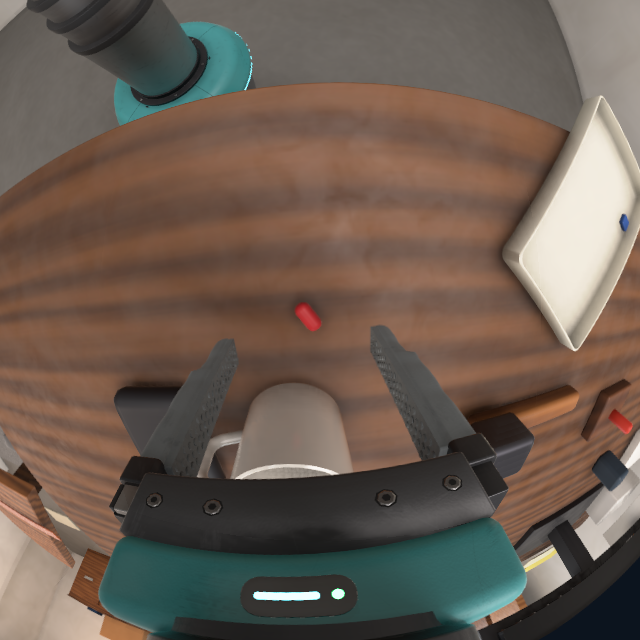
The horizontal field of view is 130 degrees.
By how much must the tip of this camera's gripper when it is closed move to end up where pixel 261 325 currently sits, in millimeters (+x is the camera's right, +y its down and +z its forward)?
(-35, -11, 50)

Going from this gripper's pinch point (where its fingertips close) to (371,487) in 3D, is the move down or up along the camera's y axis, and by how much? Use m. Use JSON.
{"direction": "down", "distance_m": 0.021}

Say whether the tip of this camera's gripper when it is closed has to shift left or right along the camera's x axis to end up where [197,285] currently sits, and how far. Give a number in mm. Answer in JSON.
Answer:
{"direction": "left", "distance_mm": 84}

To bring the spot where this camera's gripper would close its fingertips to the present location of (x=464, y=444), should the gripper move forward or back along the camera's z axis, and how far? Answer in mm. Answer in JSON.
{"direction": "back", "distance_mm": 98}

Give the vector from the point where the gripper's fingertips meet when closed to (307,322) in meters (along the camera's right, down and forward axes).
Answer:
(0.001, -0.013, 0.038)

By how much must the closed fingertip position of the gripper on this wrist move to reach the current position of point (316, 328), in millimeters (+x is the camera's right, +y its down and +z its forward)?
(8, -9, 41)

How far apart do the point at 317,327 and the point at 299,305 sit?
2.1 centimetres

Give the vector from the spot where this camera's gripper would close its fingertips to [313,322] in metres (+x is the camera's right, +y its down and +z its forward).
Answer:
(0.005, -0.013, 0.038)

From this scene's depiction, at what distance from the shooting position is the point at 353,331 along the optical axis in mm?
223

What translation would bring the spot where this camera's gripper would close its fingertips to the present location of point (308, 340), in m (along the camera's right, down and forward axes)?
(0.001, 0.001, 0.056)

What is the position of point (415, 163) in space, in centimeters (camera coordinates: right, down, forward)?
(7.1, -11.7, 18.0)

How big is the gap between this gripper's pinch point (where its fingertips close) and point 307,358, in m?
0.064

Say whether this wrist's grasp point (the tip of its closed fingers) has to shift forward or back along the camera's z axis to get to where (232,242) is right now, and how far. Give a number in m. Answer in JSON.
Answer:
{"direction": "forward", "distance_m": 0.026}

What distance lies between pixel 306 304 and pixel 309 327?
0.017 metres

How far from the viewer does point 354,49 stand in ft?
2.224

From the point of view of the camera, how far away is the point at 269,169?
177 mm

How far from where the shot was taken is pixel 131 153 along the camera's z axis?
16.0 centimetres

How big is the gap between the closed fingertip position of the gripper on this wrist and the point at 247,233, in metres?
0.091

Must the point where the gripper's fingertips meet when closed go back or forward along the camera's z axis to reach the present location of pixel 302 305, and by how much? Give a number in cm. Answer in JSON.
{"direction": "forward", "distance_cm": 3.6}
